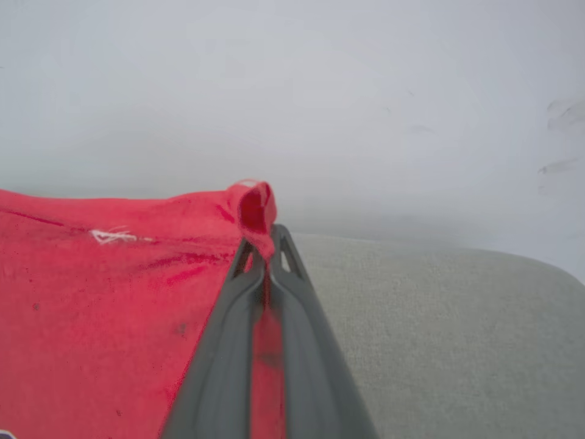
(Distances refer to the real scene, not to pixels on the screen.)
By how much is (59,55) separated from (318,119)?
1.275 ft

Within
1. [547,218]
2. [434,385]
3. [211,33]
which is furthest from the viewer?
[547,218]

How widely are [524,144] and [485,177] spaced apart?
0.066 metres

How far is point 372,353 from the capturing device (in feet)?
0.922

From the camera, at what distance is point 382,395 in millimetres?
256

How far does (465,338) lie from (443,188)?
277 millimetres

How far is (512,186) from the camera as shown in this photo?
1.613 ft

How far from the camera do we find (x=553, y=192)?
493 millimetres

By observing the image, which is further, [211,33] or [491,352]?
[211,33]

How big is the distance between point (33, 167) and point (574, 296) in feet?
2.958

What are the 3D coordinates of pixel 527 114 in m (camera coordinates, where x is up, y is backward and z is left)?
(0.139, -0.409, -0.310)

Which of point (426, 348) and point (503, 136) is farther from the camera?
point (503, 136)

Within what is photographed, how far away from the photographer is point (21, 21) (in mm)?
354

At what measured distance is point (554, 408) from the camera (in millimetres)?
260

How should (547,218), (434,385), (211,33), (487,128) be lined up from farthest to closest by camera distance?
1. (547,218)
2. (487,128)
3. (211,33)
4. (434,385)

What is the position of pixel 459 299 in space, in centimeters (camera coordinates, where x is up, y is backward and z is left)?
(-8.5, -33.1, -17.8)

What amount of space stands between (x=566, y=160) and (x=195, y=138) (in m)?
0.558

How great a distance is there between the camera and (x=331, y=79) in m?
0.395

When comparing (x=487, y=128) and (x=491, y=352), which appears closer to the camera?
(x=491, y=352)

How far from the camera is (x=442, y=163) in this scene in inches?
18.62

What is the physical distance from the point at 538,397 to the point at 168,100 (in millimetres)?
544

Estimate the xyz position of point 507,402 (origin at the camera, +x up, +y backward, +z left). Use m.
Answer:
(-0.155, -0.260, -0.181)

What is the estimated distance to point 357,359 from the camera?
0.901 feet
